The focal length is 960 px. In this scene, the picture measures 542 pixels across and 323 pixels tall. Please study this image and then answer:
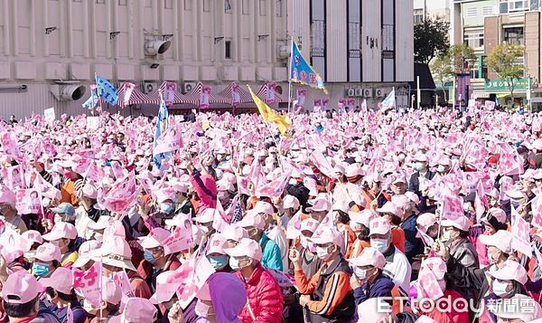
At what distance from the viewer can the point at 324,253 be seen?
733 cm

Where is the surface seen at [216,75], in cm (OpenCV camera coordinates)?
(-278, -437, 4888)

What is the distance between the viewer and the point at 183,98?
46219mm

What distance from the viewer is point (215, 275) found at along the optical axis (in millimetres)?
6141

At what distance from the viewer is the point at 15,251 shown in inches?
314

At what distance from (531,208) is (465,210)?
2.44ft

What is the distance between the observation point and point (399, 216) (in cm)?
943

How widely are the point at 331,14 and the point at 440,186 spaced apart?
44.7 metres

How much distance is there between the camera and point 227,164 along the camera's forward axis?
15859mm

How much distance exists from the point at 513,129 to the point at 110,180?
13.3 m

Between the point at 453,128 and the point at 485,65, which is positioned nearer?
the point at 453,128

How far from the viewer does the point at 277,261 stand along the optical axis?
27.6ft

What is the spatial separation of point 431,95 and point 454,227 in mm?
61019

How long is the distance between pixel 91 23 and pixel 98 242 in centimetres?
3578

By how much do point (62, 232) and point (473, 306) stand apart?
3.60 m

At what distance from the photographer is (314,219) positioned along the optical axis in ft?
30.3

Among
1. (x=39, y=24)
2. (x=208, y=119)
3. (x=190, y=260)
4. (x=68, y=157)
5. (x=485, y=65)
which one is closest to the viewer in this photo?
(x=190, y=260)

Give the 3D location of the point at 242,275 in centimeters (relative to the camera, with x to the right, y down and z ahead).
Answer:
(-21, 84, 705)

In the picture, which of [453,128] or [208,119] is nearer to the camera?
[453,128]

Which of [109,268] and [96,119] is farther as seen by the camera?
[96,119]

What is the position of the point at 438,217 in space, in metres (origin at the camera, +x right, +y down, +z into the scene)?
(1.73, 0.58, 9.89)

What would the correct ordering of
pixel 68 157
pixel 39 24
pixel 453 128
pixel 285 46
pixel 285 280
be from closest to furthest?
pixel 285 280 < pixel 68 157 < pixel 453 128 < pixel 39 24 < pixel 285 46

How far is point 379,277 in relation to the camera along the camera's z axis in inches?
277
